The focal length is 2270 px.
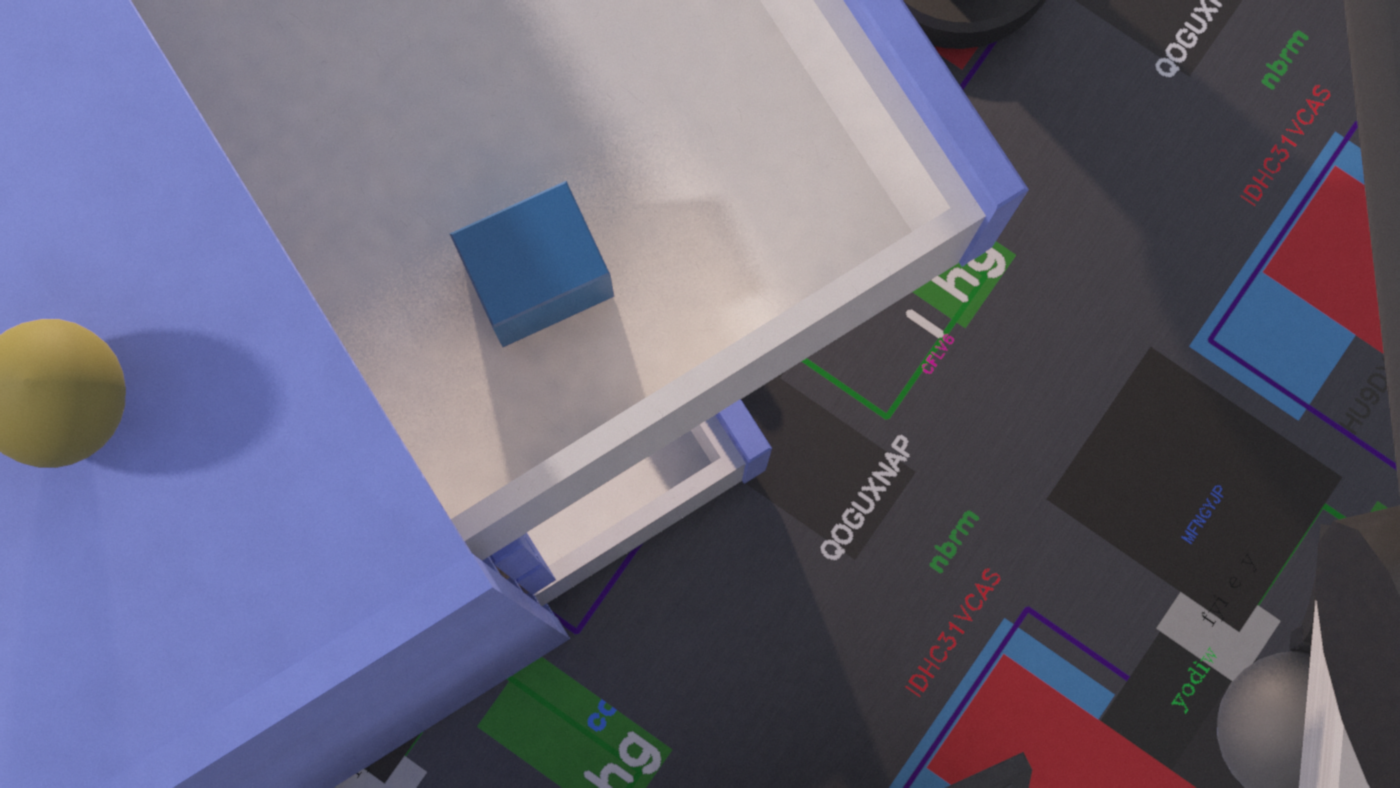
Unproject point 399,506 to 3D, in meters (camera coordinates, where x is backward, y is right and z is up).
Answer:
(-0.667, -0.088, -0.033)

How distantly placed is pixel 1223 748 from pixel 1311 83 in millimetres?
434

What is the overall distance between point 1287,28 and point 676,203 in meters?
0.480

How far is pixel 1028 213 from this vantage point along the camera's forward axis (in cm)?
112.3

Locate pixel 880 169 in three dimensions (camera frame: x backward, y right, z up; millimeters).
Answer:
(-773, 61, 76)

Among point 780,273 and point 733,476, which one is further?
point 733,476

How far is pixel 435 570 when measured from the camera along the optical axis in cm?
66.4

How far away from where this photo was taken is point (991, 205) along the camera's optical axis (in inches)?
27.45

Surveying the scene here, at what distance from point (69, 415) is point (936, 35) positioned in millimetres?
592

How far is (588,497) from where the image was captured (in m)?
1.085

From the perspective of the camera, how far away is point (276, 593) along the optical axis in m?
0.663

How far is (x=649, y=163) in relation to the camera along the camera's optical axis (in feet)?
2.579

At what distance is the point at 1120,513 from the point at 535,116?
437 mm

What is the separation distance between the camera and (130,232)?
2.225ft

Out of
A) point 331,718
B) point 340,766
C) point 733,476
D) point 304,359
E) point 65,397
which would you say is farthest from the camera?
point 733,476

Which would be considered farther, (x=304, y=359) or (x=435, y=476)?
(x=435, y=476)

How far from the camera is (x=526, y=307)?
737mm
